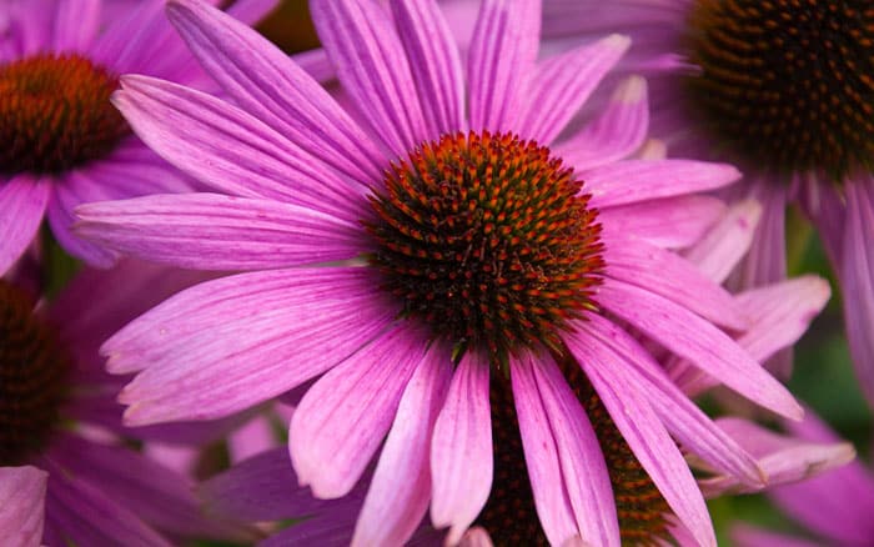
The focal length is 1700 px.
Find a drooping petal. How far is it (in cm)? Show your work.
Position in the image: (219, 231)
Opposite edges: (79, 224), (361, 241)
Size in the image = sqrt((361 - 79)**2 + (241 - 224)**2) = 283 px
Actual size ~ 3.6 cm
Distance from the camera = focal length * actual size / size in the image = 1700 * 3.6 / 283 = 21.6 cm
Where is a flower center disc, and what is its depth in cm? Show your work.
Position in the image: (487, 242)
Opposite edges: (387, 175), (592, 307)
Size in the image = sqrt((592 - 387)**2 + (307 - 175)**2) = 244 px
Actual size ~ 3.4 cm
Distance from the camera = focal length * actual size / size in the image = 1700 * 3.4 / 244 = 23.7 cm
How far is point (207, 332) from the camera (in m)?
0.207
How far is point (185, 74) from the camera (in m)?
0.259
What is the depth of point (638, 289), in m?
0.247
